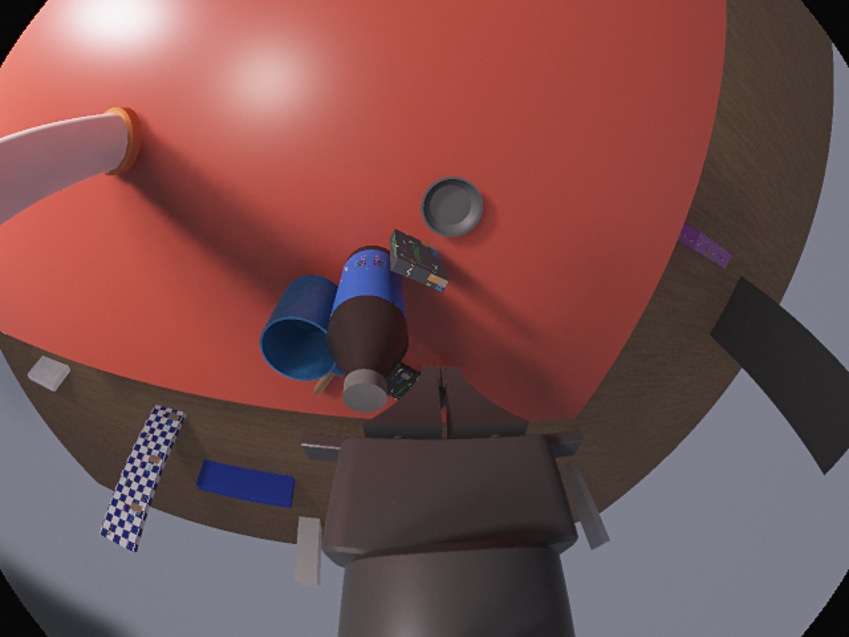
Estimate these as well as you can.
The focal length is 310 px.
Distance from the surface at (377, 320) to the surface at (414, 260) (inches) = 3
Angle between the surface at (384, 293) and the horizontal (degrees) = 90
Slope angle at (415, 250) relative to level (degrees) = 90
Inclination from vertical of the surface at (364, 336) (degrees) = 28
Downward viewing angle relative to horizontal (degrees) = 56
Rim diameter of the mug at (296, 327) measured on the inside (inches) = 3
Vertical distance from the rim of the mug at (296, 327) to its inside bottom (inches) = 3
